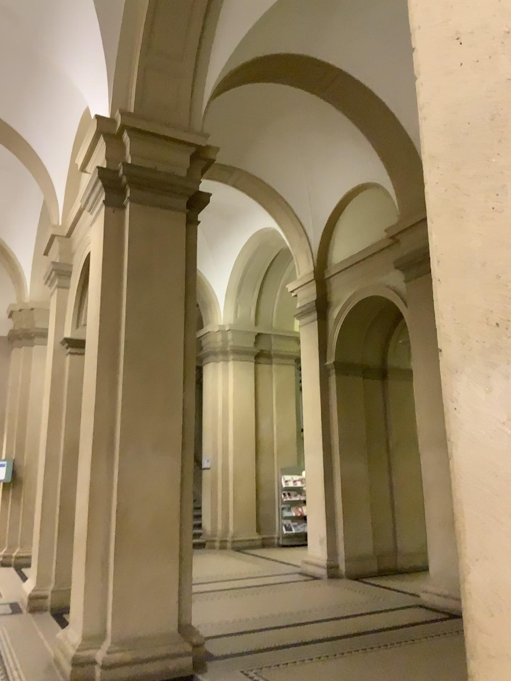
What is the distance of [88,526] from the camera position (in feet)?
15.0

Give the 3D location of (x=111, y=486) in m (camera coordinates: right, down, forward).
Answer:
(-1.16, 1.25, 4.62)

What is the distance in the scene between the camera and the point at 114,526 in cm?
453

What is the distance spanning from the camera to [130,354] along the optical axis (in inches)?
192

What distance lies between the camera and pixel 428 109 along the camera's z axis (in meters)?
1.49

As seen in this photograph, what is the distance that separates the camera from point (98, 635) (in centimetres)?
436

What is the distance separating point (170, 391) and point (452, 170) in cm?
378

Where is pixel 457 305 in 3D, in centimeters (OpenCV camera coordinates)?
(48, -6, 134)

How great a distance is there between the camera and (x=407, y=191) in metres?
1.93

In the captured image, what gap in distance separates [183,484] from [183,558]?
0.62m

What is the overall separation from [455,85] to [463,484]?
3.17ft

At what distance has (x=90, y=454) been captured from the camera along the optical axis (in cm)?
473

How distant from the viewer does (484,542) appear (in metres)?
1.20

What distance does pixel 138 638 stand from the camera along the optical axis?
14.4ft

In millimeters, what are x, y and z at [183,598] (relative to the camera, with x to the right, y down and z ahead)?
(-594, 2230, 4762)

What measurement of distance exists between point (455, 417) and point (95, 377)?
13.2 ft
